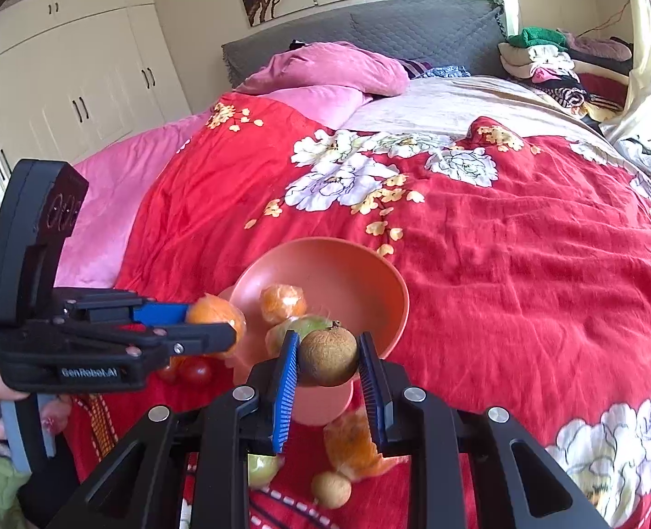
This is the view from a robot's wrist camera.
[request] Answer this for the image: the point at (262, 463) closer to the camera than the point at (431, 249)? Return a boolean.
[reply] True
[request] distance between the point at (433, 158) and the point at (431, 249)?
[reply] 7.6 inches.
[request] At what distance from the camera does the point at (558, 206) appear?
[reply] 8.6 inches.
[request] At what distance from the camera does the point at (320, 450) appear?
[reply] 5.8 inches.
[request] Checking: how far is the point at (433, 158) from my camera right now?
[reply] 14.2 inches.
